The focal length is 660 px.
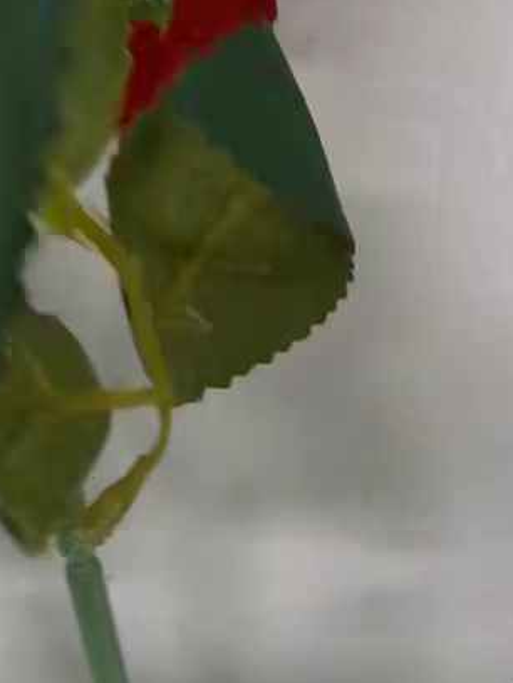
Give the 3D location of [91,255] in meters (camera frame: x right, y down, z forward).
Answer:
(-0.029, -0.015, 0.116)

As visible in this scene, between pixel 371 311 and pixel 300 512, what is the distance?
4.0 cm

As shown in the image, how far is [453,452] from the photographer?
122 mm

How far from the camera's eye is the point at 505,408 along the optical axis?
0.12 m

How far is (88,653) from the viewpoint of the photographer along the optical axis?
0.425ft

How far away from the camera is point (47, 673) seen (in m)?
0.13

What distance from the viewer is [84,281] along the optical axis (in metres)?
0.12

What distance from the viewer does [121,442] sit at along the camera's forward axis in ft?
0.40

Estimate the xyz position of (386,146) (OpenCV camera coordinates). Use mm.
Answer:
(22, -33, 112)

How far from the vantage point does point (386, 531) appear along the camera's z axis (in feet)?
0.41

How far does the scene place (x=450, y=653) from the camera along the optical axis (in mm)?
129

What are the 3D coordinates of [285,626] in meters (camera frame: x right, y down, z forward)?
(0.006, 0.055, 0.129)

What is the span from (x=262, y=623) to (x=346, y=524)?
0.03m

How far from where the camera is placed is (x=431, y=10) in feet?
0.35

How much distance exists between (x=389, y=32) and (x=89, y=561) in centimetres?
10.9

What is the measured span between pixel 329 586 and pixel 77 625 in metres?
0.05
